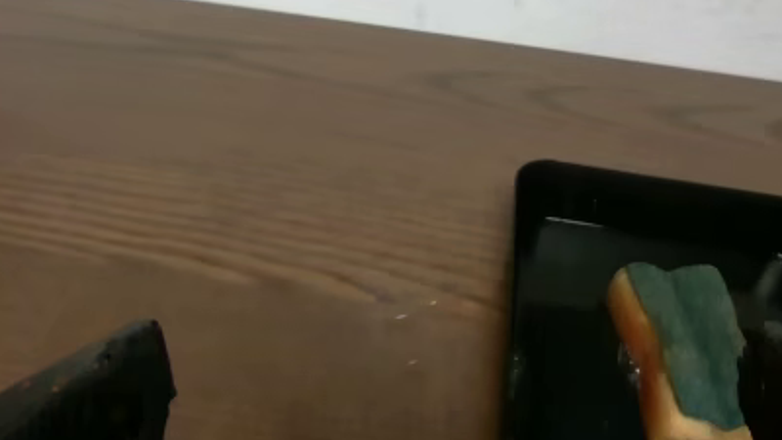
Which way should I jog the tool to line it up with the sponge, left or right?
right

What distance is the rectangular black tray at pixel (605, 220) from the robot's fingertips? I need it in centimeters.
about 29.9 centimeters

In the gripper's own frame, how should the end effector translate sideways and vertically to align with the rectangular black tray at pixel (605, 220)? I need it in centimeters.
8.9 centimeters right, 14.2 centimeters down

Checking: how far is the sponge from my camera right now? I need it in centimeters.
about 29.2 centimeters

